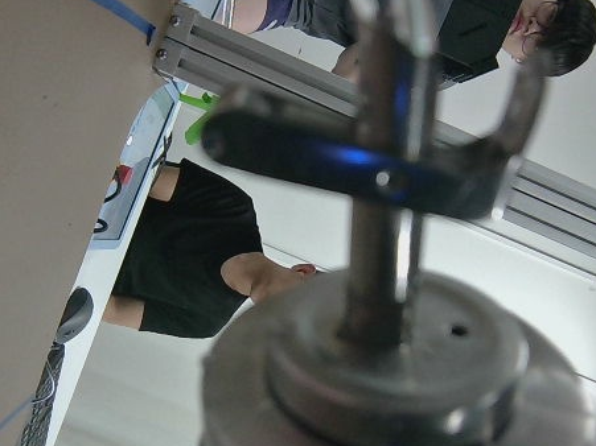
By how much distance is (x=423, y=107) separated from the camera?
4.95 inches

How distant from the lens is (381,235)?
13.4cm

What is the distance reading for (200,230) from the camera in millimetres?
1599

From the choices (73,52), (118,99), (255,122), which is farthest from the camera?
(118,99)

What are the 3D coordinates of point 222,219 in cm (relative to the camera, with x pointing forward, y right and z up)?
(161.8, -19.9, 0.8)

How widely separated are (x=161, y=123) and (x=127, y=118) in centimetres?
49.6

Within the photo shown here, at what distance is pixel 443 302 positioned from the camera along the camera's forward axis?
0.505 ft

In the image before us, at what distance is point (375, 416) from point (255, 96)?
0.069 meters

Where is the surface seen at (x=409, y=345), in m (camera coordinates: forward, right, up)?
(0.139, 0.025, -0.028)

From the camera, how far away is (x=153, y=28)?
0.541 meters

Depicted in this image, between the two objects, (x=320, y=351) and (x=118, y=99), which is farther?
(x=118, y=99)

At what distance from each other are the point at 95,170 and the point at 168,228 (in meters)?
1.036

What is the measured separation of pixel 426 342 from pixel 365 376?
2.0 cm

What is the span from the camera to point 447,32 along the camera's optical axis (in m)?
1.182

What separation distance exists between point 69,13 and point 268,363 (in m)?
0.321

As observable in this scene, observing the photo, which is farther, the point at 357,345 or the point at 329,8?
the point at 329,8

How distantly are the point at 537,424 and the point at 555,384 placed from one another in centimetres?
1.3

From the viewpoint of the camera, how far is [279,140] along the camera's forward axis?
12.6 centimetres

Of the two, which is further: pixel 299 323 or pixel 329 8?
pixel 329 8

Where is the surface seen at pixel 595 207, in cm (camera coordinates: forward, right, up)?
(58.6, 28.4, 1.4)

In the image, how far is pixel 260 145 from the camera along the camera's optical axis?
0.412 ft

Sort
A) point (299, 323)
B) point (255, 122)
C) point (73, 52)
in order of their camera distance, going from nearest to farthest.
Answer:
point (255, 122)
point (299, 323)
point (73, 52)

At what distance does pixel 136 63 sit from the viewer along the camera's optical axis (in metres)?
0.541
